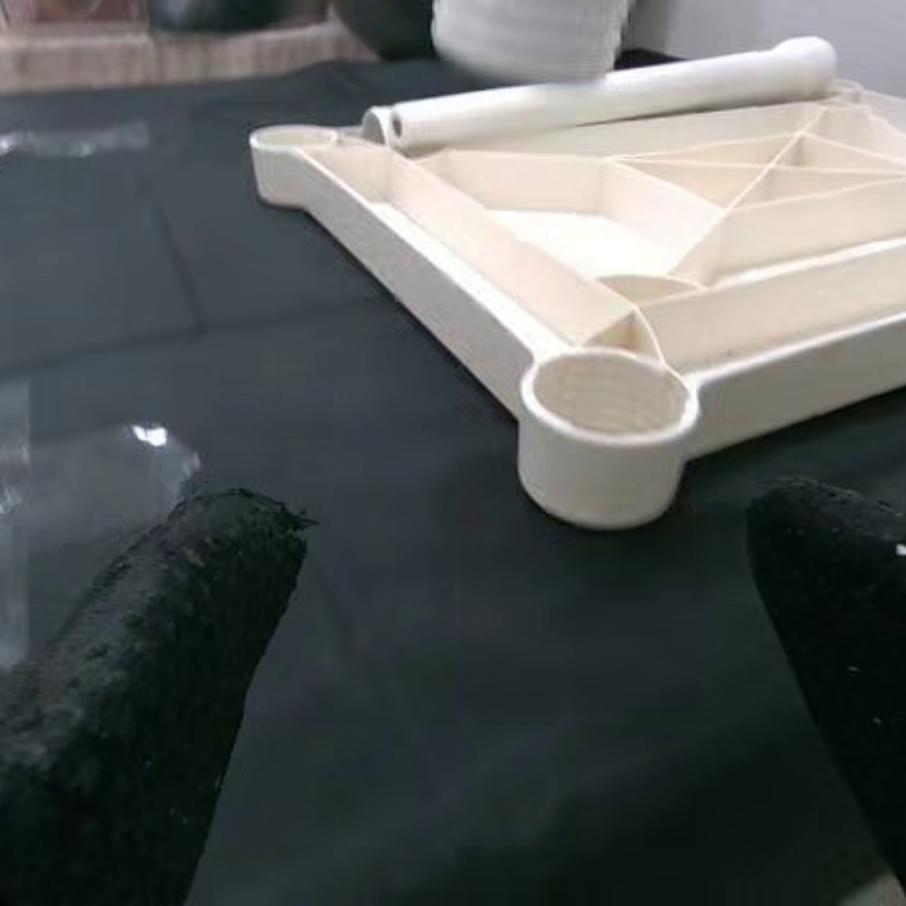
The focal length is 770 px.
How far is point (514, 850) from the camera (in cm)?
17.3
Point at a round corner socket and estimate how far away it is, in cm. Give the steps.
Location: (608, 419)
Opposite edges: (609, 350), (609, 529)
Span in pixels = 529 - 350 = 179 px
True span ≈ 5.8 cm
Depth = focal length * true span / span in pixels = 770 * 5.8 / 179 = 24.9 cm
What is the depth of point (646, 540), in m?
0.24
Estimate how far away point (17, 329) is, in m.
0.36
